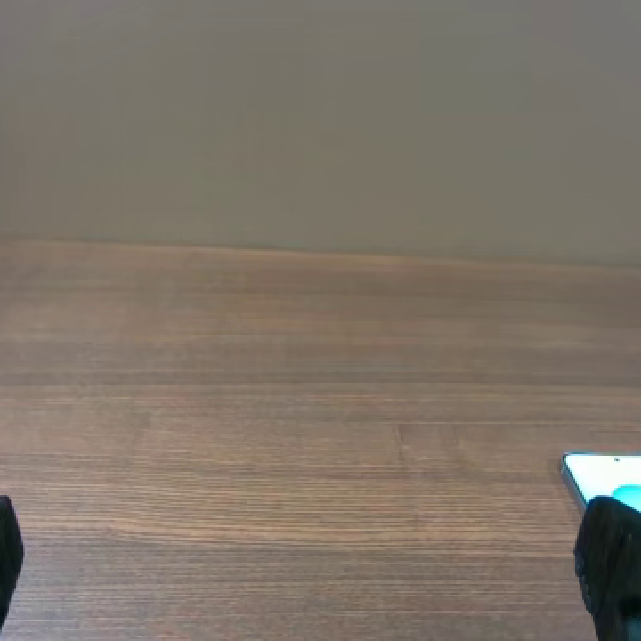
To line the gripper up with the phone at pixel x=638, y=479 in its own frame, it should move 19.8 cm to the right and 16.2 cm down.
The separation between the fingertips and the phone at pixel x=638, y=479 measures 32.2 cm.
